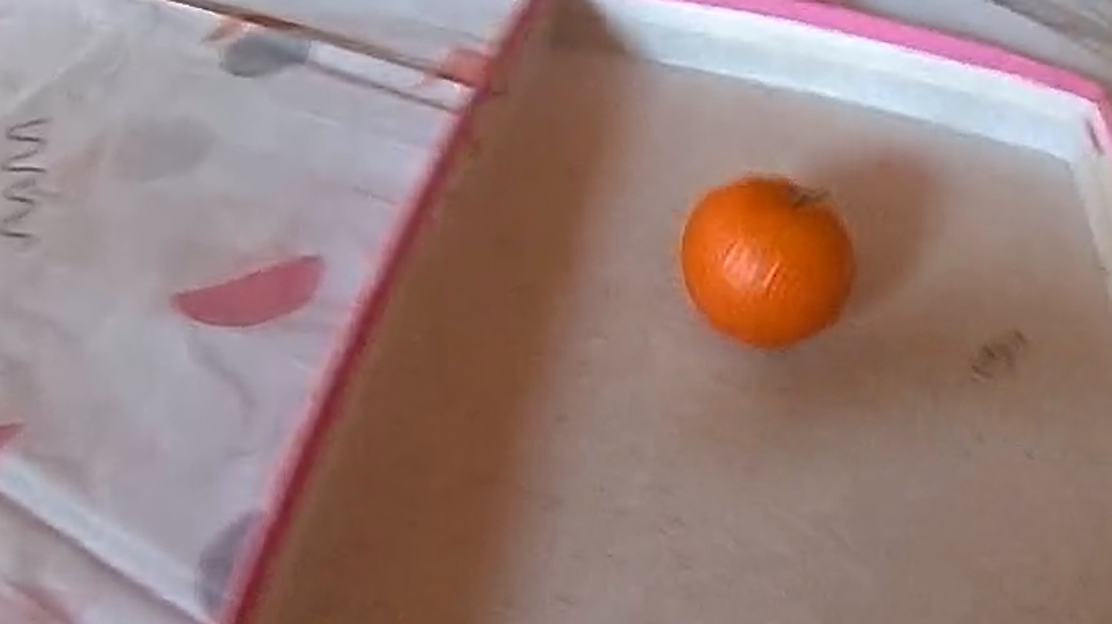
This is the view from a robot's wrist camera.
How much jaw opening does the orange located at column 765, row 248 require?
Something like 3.7 centimeters.
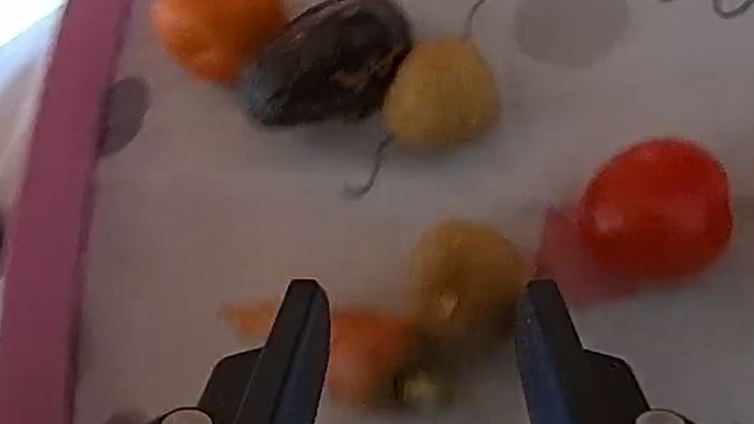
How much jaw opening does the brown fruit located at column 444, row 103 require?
Something like 2.7 centimeters.
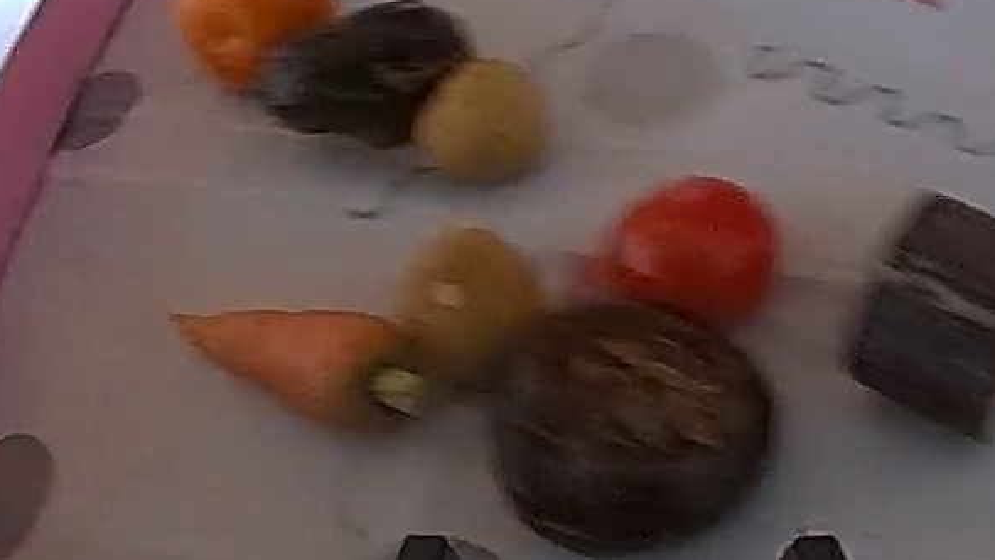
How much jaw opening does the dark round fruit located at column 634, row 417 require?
Something like 4.4 centimeters.
